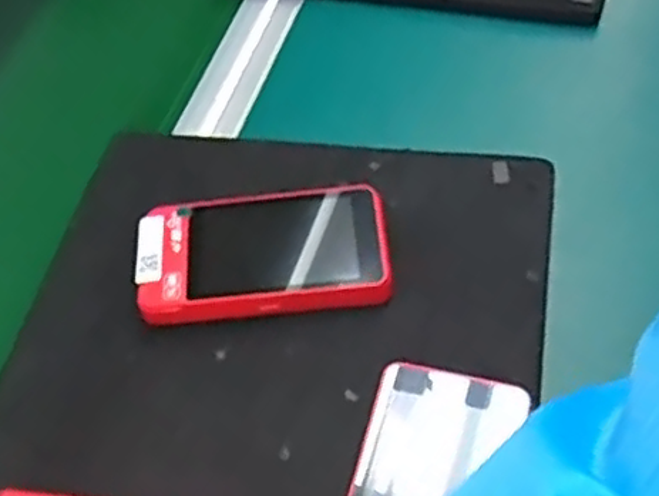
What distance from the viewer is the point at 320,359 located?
0.391 meters

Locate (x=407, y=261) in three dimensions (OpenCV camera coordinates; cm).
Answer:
(3.8, 0.7, 41.8)

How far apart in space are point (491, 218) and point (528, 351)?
7.6 centimetres

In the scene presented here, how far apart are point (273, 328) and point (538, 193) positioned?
15.1 centimetres

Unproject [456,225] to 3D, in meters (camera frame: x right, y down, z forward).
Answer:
(0.063, -0.011, 0.431)

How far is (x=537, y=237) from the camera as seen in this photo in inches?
16.70

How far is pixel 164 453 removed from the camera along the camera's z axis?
1.218ft

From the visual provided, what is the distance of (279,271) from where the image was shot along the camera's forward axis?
0.413m

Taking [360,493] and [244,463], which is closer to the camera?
[360,493]

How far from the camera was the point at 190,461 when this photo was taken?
36.8 cm

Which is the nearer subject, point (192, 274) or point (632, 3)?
point (192, 274)

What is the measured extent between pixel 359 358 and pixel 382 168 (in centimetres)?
11.6

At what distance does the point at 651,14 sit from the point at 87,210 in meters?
0.350

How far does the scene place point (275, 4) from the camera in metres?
0.561

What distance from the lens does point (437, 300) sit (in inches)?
15.96

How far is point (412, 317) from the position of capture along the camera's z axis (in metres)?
0.401

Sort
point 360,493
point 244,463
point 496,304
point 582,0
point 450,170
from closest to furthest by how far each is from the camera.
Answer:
1. point 360,493
2. point 244,463
3. point 496,304
4. point 450,170
5. point 582,0

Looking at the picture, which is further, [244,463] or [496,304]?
[496,304]

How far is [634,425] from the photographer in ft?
0.986

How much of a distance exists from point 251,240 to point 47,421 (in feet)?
0.423

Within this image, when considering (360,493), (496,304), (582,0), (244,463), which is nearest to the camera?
(360,493)

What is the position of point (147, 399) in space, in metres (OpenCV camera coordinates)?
(-0.084, 0.070, 0.386)

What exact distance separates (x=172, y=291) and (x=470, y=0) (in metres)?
0.274
